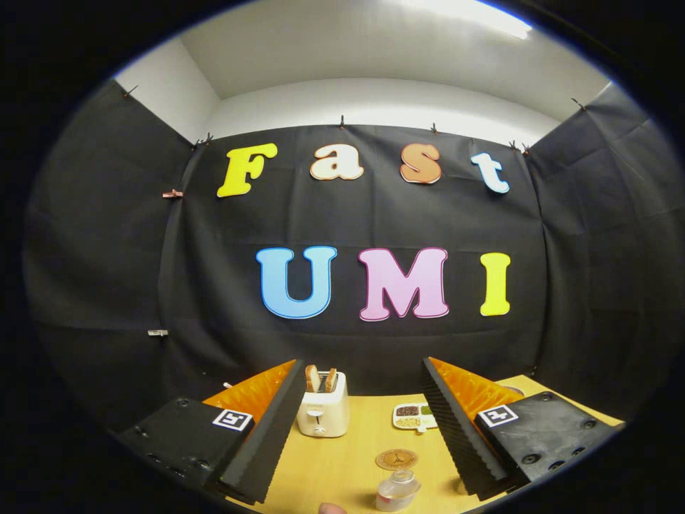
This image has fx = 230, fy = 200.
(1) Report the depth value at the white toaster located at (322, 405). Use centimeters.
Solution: 42 centimeters
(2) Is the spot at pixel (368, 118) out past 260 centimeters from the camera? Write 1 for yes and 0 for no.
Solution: 0
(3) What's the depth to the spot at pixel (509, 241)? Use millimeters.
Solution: 857 millimeters
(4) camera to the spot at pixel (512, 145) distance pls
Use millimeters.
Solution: 995 millimeters
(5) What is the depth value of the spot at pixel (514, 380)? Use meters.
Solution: 0.60 meters
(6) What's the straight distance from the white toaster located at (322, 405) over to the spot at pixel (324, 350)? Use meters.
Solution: 0.36 meters
